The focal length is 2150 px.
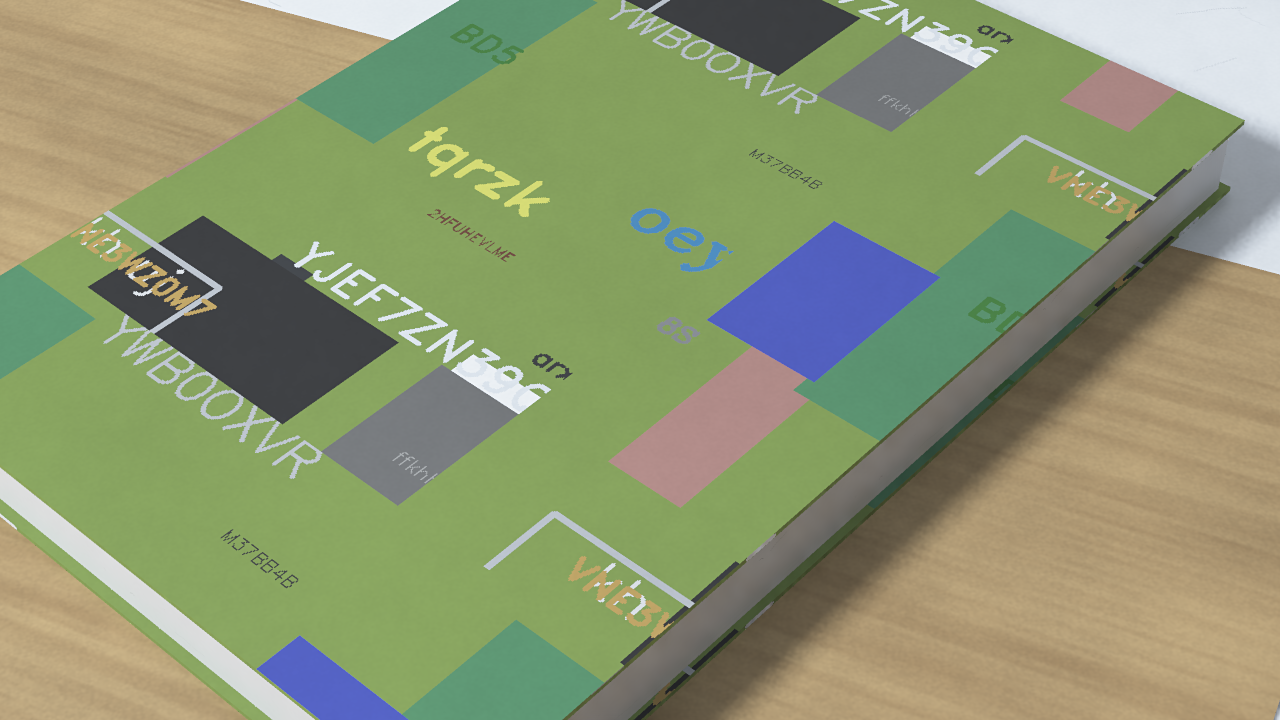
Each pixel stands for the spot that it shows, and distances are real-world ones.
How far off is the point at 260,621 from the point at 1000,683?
110mm

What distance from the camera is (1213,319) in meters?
0.380

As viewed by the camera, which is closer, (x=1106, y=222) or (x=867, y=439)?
(x=867, y=439)

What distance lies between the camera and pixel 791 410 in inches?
13.47

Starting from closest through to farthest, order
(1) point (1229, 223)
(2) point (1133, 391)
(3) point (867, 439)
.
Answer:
(3) point (867, 439)
(2) point (1133, 391)
(1) point (1229, 223)

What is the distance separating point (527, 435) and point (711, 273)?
0.049m

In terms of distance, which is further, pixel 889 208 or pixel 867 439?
pixel 889 208

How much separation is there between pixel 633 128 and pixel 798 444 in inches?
3.40

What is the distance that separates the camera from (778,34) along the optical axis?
1.371 ft

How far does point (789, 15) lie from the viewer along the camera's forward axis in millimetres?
423

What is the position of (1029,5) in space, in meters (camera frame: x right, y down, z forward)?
(0.082, -0.075, 0.453)

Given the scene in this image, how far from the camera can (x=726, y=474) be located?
332 mm

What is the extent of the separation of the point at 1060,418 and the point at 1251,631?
0.170 ft

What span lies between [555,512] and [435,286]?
0.187ft

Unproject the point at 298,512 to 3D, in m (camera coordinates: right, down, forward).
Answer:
(-0.052, 0.023, 0.328)

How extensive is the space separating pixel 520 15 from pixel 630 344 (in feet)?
0.324

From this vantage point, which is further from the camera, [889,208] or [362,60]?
[362,60]

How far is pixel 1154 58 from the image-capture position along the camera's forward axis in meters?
0.438

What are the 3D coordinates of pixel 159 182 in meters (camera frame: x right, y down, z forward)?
(-0.087, -0.032, 0.388)

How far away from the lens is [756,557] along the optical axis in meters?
0.326

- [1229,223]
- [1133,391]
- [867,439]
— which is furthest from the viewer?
[1229,223]

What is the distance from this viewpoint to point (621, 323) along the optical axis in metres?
0.358

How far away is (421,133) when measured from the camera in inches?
15.64
